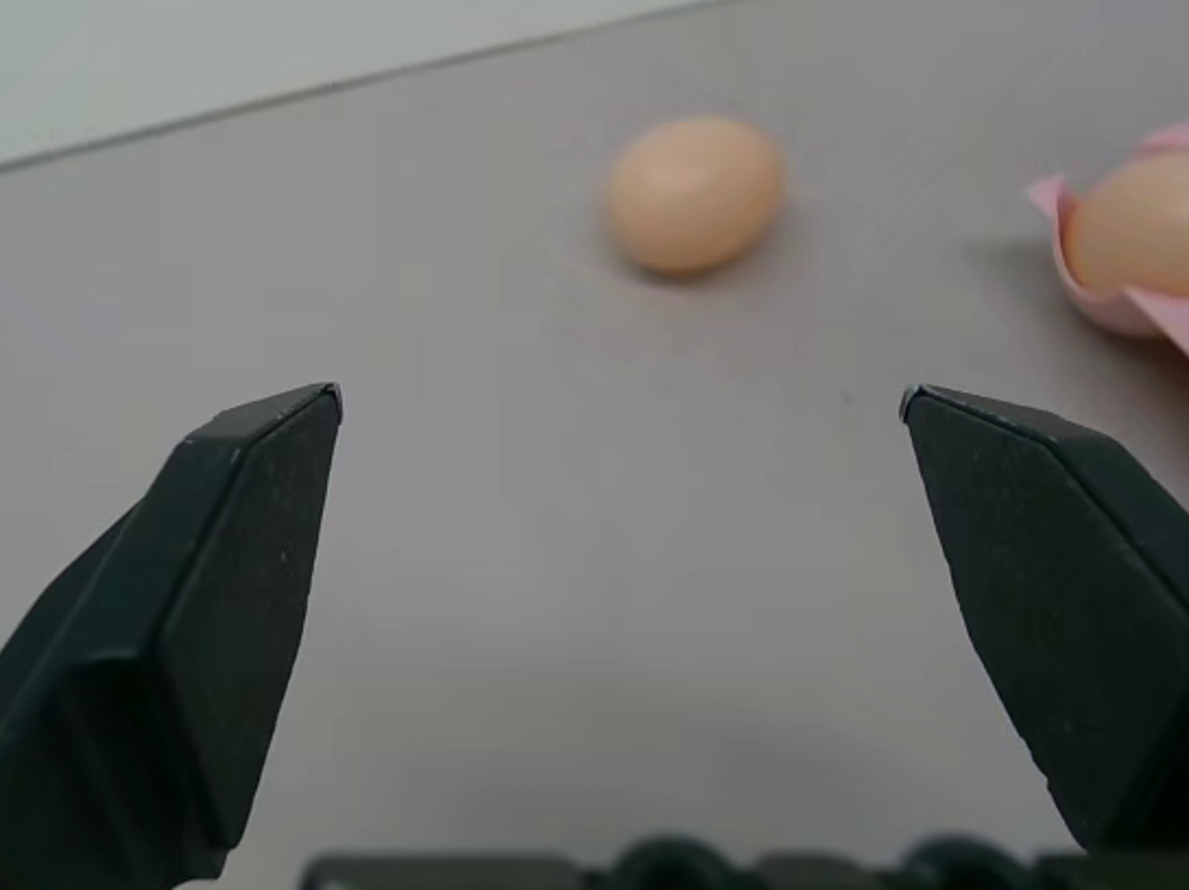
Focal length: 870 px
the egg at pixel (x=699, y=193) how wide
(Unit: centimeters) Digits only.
4
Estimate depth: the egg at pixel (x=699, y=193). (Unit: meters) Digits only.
0.21
